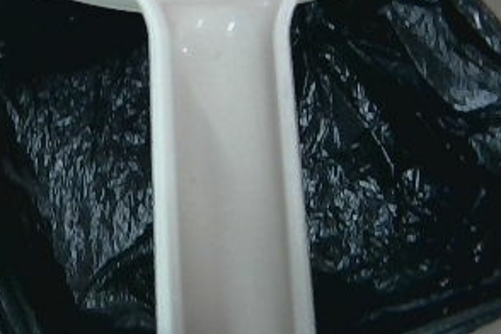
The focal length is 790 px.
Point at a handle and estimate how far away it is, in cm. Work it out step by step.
Position in the image: (230, 244)
Opposite edges: (156, 267), (307, 257)
Span in pixels = sqrt((307 - 156)**2 + (267 - 257)**2) = 151 px
True span ~ 2.8 cm
Depth = focal length * true span / span in pixels = 790 * 2.8 / 151 = 14.6 cm
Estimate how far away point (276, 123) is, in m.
0.155
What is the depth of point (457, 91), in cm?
31.6
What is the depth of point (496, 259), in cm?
29.8
